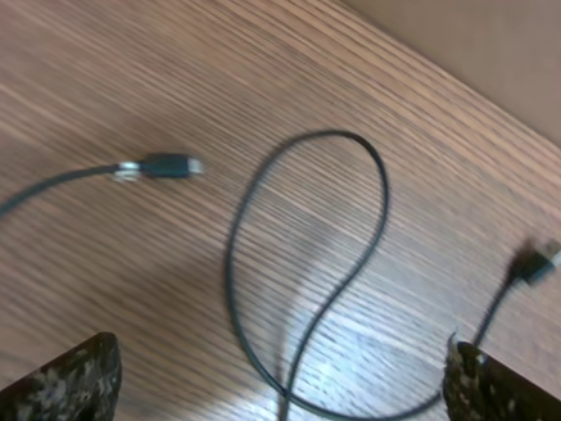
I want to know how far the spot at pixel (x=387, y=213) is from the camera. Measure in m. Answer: about 0.24 m
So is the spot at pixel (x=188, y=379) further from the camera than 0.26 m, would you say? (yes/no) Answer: no
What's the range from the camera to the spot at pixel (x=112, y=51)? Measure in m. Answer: about 0.23 m
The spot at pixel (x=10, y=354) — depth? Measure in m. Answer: about 0.20 m
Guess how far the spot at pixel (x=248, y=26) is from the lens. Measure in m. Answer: about 0.25 m
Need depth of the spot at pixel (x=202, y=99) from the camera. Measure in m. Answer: about 0.24 m
